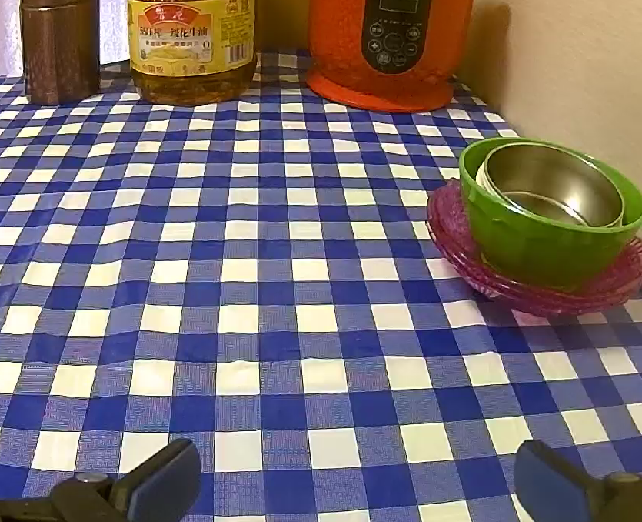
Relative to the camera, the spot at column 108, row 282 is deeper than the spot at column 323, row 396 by 75 mm.
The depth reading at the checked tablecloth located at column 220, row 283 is 431 mm.
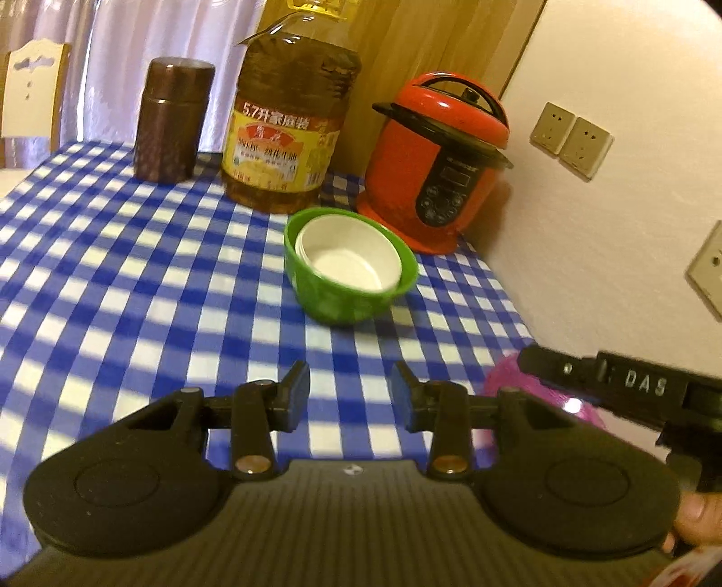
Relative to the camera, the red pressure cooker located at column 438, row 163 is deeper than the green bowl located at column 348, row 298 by 133 mm.
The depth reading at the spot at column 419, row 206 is 493 mm.
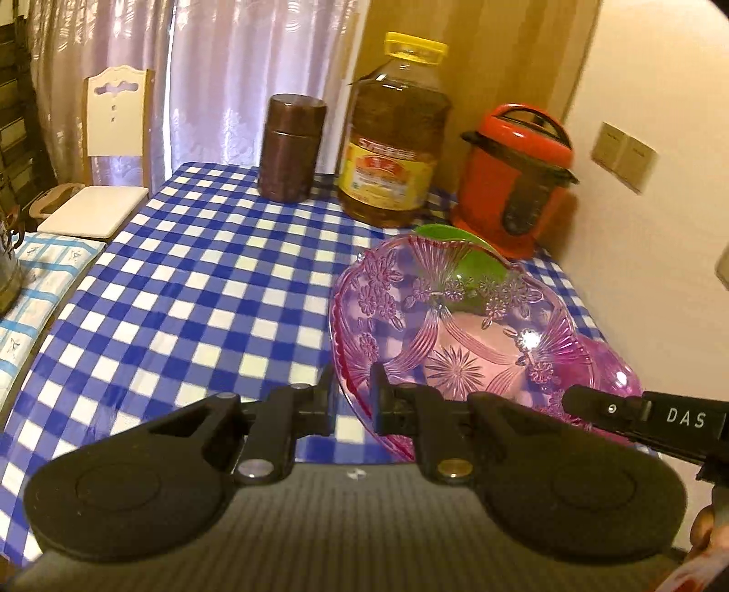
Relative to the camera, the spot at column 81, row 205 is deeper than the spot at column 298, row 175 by 421 mm.
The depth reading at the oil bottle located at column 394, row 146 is 517 mm.
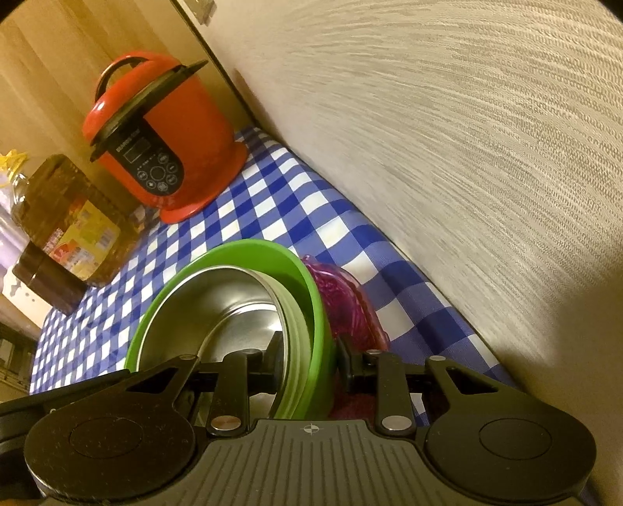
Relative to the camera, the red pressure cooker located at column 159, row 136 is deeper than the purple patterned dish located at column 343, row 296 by 164 mm.
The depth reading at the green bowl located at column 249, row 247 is 158 mm.
